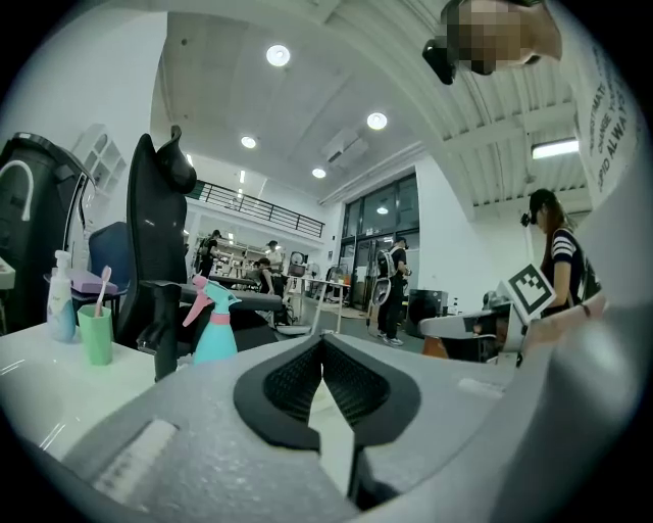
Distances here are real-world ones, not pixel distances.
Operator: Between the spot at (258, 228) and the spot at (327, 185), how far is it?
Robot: 11.0 feet
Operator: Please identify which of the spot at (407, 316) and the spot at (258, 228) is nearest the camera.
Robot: the spot at (407, 316)
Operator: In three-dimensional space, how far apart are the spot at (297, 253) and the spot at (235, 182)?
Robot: 15.2 feet
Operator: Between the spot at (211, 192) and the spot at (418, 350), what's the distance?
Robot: 23.1 feet
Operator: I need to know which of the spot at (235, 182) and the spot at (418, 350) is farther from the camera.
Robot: the spot at (235, 182)
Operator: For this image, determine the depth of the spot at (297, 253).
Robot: 9.1 feet
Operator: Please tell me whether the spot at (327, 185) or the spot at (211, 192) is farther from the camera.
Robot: the spot at (327, 185)
